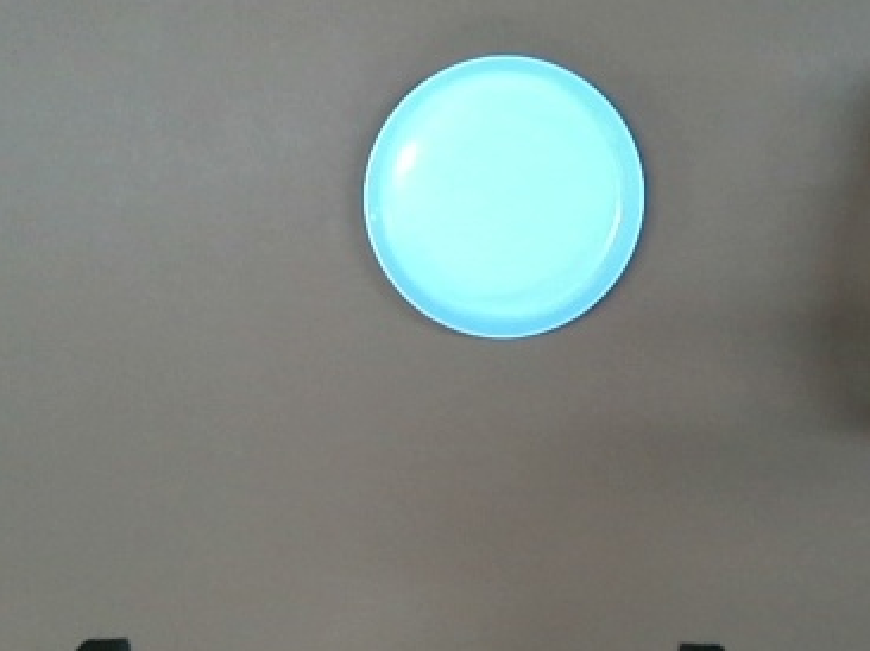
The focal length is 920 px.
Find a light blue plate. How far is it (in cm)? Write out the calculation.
Location: (505, 181)
Edge pixels: (503, 55), (503, 336)
Size in the image = 336 - 55 = 281 px
Physical size ~ 18.6 cm
Distance from the camera = focal length * physical size / size in the image = 920 * 18.6 / 281 = 60.9 cm
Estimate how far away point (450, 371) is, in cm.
65.1
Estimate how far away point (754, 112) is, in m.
0.62
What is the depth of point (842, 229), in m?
0.63
